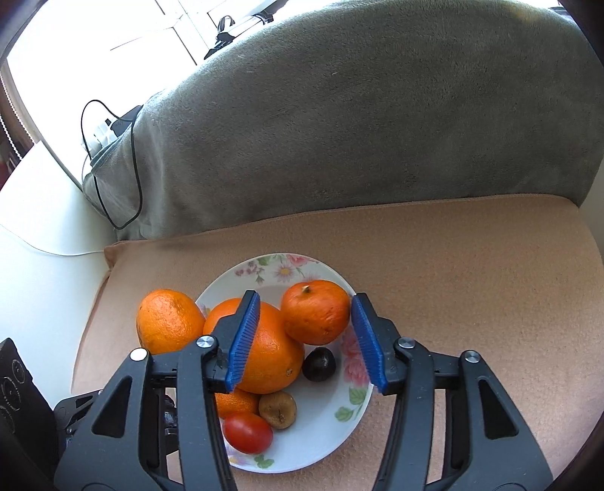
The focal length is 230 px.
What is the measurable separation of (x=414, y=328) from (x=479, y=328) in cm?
5.0

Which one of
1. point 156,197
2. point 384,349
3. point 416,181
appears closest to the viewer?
point 384,349

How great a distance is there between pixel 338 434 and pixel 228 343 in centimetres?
8.9

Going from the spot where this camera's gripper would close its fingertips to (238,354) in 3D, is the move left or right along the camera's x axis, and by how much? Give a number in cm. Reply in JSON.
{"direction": "left", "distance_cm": 2.5}

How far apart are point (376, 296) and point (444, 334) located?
0.061 metres

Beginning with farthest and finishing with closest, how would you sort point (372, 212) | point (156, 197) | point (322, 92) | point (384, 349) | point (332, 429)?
point (156, 197) > point (372, 212) > point (322, 92) > point (332, 429) > point (384, 349)

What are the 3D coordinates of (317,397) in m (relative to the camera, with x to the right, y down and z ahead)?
(0.009, 0.107, 0.131)

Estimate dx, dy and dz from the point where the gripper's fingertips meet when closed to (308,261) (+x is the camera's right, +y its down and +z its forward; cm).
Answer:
(0.3, -1.9, 5.0)

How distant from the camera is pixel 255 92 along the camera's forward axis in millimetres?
135

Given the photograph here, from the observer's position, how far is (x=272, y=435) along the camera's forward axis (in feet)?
0.356

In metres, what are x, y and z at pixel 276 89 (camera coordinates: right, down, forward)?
(-0.018, -0.100, 0.132)

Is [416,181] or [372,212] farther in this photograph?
[372,212]

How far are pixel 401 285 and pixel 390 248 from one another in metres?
0.034

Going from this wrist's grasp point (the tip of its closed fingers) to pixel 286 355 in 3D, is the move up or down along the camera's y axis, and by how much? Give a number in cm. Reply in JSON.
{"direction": "down", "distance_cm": 3.1}

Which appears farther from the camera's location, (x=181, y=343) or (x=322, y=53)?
(x=181, y=343)

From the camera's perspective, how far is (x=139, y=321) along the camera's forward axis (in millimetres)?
132

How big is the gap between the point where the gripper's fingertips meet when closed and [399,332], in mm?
75

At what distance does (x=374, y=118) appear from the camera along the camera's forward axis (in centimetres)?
13.7

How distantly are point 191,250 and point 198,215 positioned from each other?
2.93 inches

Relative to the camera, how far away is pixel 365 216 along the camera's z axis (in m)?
0.208

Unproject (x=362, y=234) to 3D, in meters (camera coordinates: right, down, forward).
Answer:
(0.052, -0.004, 0.201)

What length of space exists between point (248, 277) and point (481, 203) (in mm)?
224

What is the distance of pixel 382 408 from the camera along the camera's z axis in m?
0.117

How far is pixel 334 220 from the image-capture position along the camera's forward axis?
22.0cm

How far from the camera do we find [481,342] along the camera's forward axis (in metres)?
0.112

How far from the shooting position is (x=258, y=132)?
0.161m

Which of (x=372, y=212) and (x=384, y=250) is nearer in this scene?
(x=384, y=250)
